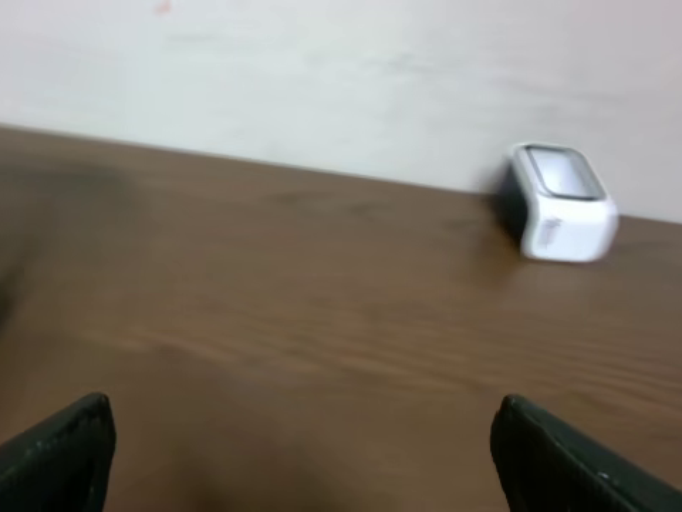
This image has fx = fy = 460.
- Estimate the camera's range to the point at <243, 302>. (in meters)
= 0.362
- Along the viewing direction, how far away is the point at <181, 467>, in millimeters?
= 241
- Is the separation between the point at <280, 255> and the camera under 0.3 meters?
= no
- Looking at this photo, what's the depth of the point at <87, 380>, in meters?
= 0.274
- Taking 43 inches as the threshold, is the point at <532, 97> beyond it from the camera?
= no
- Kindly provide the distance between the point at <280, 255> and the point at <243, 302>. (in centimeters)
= 7.6
